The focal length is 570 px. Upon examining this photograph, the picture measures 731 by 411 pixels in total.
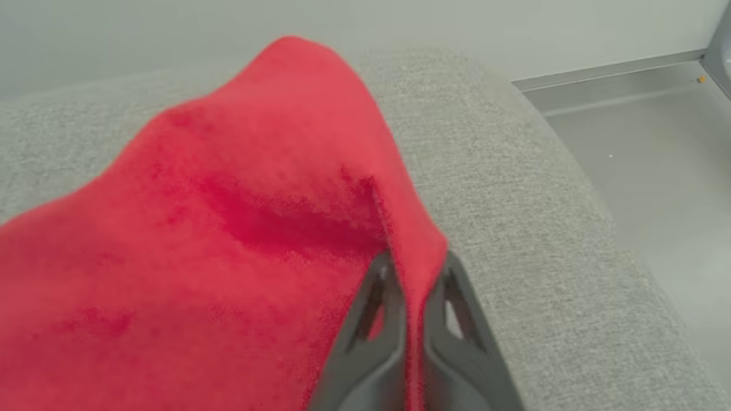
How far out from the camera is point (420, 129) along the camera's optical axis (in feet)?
0.89

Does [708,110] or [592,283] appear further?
[708,110]

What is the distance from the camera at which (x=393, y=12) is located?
0.62 meters

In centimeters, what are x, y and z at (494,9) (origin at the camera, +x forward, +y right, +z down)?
(64.9, 14.7, -22.1)

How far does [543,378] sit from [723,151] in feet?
2.37

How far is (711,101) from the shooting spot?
2.672 ft

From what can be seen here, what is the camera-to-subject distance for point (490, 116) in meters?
0.29

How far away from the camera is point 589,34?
70.2 cm

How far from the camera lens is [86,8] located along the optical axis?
0.56m

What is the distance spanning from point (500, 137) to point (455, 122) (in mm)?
23

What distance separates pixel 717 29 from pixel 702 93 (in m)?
0.11

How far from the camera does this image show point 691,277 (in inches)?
25.14

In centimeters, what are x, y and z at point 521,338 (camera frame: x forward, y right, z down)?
(19.6, 5.4, 4.6)

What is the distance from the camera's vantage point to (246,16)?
59.5cm

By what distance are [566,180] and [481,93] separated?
0.07m

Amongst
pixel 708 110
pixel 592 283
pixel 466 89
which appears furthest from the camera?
pixel 708 110

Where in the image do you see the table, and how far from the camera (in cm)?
(555,269), 22.0 cm

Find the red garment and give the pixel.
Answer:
(116, 362)
